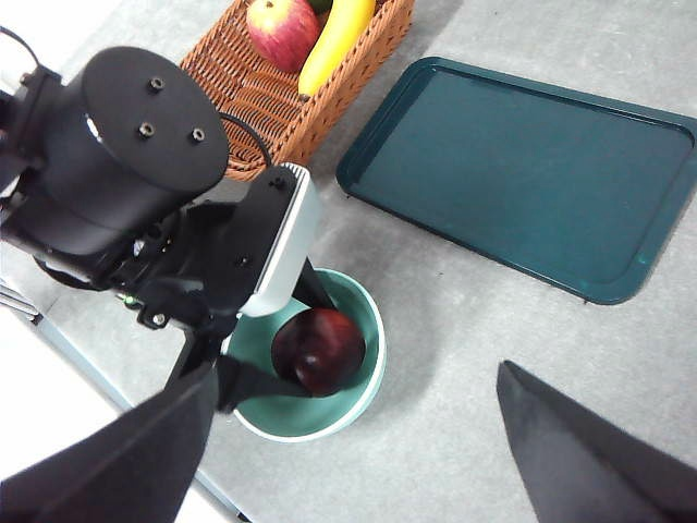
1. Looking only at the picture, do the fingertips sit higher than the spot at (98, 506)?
yes
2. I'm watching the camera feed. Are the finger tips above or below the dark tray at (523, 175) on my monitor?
below
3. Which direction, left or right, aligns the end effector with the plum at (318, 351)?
left
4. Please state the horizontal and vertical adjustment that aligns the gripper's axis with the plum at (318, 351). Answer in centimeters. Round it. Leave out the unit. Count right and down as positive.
-2, 9
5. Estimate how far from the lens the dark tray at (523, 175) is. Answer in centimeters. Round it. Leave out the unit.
40
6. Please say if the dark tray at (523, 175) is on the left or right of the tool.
right
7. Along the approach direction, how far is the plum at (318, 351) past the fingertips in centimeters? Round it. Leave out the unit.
15
